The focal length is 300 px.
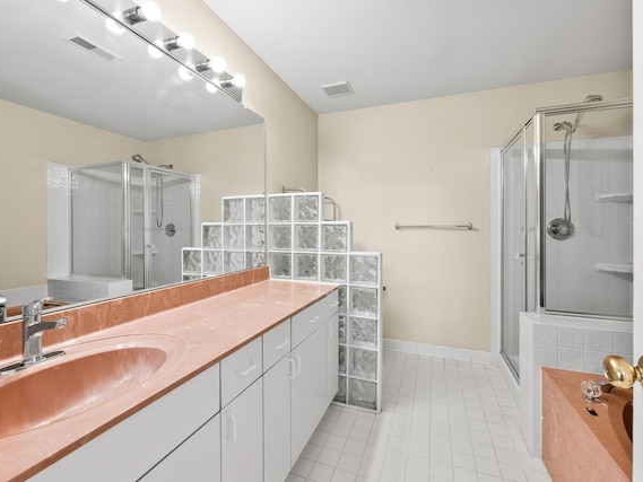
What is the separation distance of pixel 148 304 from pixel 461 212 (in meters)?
2.39

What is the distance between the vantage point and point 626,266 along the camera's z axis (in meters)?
1.96

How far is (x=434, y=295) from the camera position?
270 cm

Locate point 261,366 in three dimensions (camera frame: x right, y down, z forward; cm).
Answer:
(-22, 46, 111)

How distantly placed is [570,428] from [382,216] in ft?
6.40

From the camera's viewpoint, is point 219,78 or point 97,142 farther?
point 219,78

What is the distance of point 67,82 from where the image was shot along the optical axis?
1.06 m

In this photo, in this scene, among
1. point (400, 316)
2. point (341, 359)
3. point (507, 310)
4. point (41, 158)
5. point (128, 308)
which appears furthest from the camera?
point (400, 316)

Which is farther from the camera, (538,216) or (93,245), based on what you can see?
(538,216)

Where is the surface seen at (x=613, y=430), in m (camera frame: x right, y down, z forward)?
(1.08, 0.70, 1.10)

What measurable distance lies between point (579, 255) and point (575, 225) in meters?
0.21

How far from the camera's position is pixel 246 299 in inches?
61.9

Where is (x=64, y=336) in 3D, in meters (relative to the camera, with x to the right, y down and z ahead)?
(-0.82, 0.31, 0.99)

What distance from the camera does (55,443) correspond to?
1.73 ft

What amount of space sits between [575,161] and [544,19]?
96 centimetres

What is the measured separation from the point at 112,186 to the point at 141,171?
157 mm

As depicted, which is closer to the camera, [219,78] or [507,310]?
[219,78]

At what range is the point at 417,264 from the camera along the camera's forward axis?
2.75 metres

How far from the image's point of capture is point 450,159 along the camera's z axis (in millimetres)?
2616

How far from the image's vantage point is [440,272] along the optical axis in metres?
2.67

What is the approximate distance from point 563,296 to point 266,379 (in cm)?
183

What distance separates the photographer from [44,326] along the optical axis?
2.81ft

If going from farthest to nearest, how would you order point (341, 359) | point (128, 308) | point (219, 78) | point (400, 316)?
point (400, 316)
point (341, 359)
point (219, 78)
point (128, 308)
